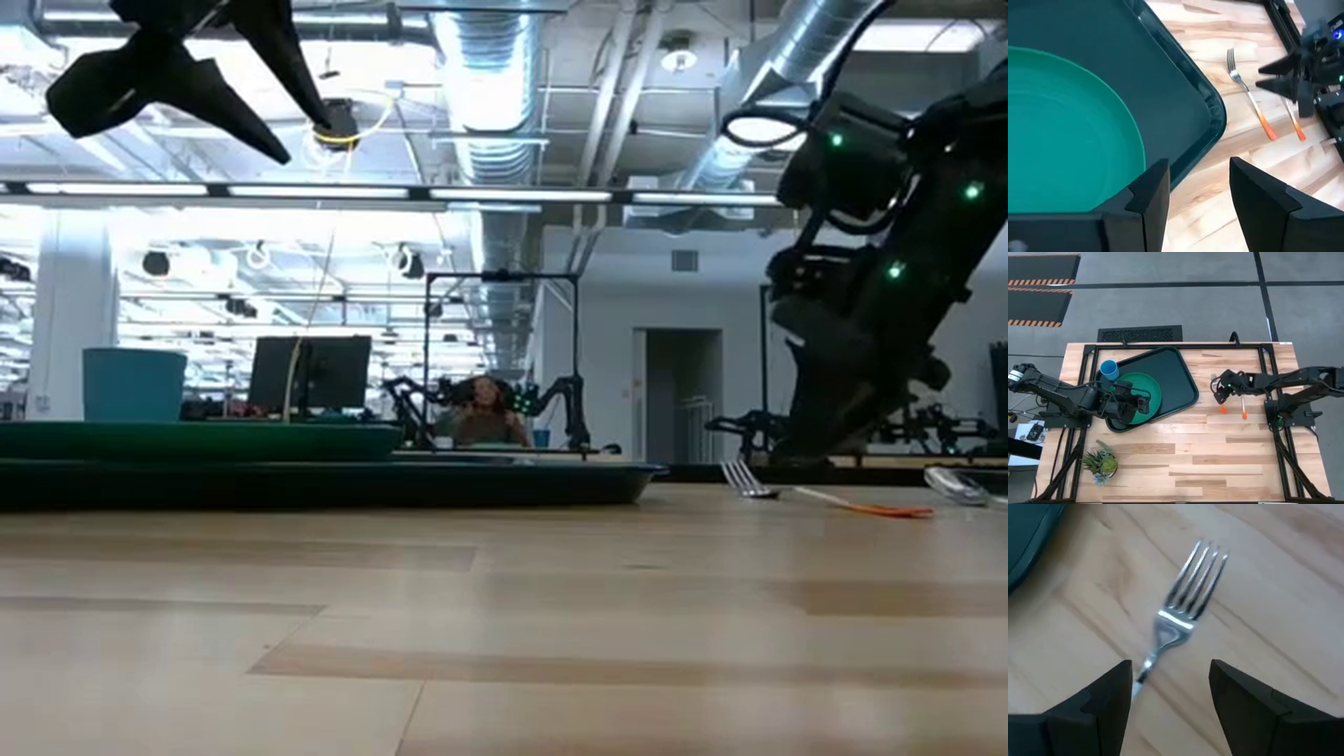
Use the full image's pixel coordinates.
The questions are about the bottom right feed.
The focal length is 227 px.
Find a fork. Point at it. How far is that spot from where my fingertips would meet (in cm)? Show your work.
Where the fingertips would meet: at (1170, 669), depth ≈ 10.9 cm
Fork: at (1193, 581), depth ≈ 16.7 cm
Forward = object depth - fingertip depth = 16.7 - 10.9 = 5.8 cm
Right of the fingertips ≈ 2.2 cm
Down from the fingertips ≈ -5.5 cm
Total distance = √(forward² + right² + down²) = √(5.8² + 2.2² + (-5.5)²) = 8.3 cm
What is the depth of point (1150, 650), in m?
0.152
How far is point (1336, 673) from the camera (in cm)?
14.1
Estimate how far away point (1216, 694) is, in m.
0.094
